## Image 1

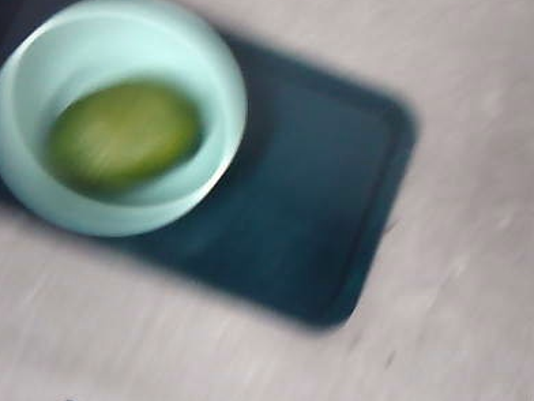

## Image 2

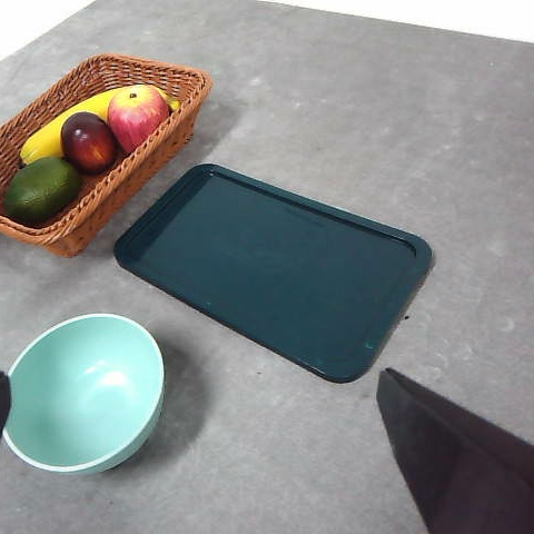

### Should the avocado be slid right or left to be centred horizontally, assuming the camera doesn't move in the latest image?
right

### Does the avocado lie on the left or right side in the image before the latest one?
left

